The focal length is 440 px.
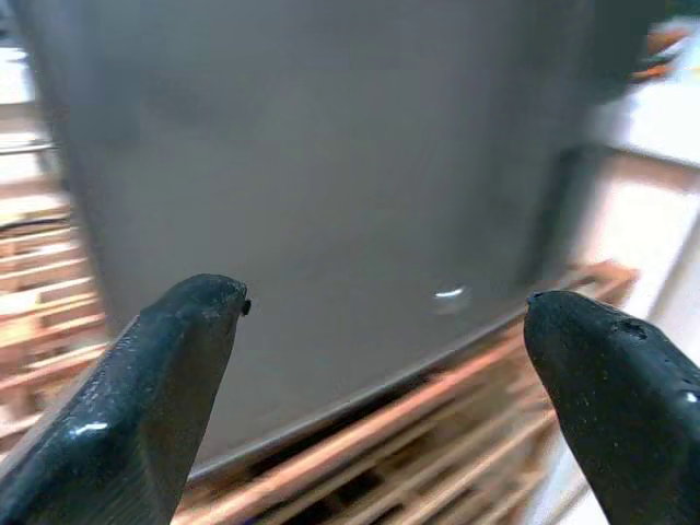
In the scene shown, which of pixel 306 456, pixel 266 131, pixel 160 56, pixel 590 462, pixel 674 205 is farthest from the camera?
pixel 674 205

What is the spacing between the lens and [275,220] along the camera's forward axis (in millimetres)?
212

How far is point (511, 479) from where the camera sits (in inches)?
25.21

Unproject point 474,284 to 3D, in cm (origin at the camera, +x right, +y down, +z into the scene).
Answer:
(9.5, 2.2, 33.7)

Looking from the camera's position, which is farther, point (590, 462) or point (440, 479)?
point (440, 479)

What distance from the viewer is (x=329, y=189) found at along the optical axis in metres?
0.22

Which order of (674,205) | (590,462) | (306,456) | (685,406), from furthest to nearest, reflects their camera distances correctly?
(674,205) → (306,456) → (590,462) → (685,406)

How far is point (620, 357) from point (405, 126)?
0.19 meters

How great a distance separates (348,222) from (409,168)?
0.05m

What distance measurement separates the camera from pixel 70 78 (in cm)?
15.0

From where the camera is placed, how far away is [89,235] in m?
0.17

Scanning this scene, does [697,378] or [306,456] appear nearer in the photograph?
[697,378]

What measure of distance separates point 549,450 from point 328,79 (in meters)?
0.64

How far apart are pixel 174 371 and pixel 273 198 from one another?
0.486 feet

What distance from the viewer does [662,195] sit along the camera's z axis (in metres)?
0.44

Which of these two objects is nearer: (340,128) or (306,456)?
(340,128)

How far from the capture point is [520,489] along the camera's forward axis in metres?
0.64

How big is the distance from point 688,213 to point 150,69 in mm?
493

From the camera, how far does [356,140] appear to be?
0.22 meters

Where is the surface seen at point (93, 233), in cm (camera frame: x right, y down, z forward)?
(-10.0, -0.9, 17.2)

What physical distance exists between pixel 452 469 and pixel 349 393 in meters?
0.24

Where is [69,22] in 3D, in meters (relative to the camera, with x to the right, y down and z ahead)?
(-0.092, -0.076, 0.144)

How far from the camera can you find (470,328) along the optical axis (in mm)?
362
